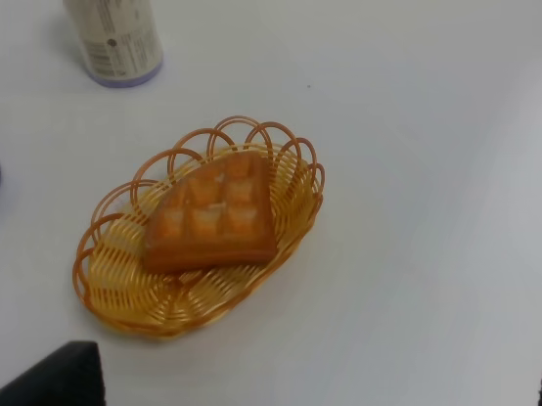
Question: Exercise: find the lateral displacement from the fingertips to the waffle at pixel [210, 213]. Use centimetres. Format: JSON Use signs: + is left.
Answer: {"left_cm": 6.0}

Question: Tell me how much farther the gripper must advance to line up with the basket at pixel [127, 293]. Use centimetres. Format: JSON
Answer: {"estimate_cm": 23.9}

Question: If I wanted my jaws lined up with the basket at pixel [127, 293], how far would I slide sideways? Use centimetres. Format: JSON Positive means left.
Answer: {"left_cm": 11.4}

